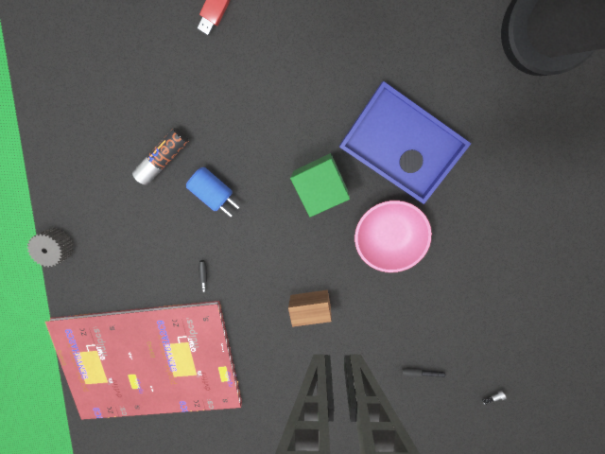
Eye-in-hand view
1. How far forward is the battery, measured from the fingertips along where the gripper points in cm?
About 30.0 centimeters along the axis.
2. Fingertips to the plug at pixel (210, 190): how far in cm?
My estimate: 31.6 centimeters.
3. Lateral offset direction of the spot at pixel (351, 226) relative to the TCP: left or right?
Right.
4. In order to align with the bowl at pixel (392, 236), should the arm translate left or right?
right
